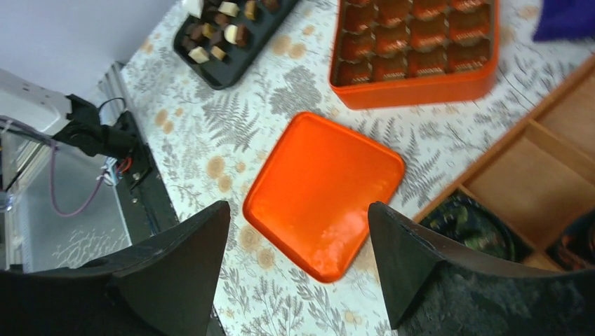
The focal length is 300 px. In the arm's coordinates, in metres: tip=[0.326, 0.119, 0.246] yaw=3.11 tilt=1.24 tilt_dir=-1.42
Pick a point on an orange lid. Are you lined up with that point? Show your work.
Orange lid: pixel (322, 189)
Spot straight below the gripper: (398, 244)
Offset right in the image ≈ -0.091 m
Offset up in the image ≈ 0.075 m
Image right, in the arm's axes = (cos(yaw), sin(yaw)) = (cos(3.11), sin(3.11)) = (-1.000, 0.032)
Image up, in the arm's axes = (-sin(yaw), cos(yaw)) = (-0.032, -1.000)
Move = offset right * image right + offset up * image up = -0.091 * (-1.000, 0.032) + 0.075 * (-0.032, -1.000) = (0.089, -0.078) m
Goal = tip + move = (0.326, 0.119) + (0.089, -0.078) = (0.415, 0.041) m
Distance to move = sqrt(0.089^2 + (-0.078)^2) = 0.118 m
Lined up (within 0.02 m)? 0.118 >= 0.02, so no
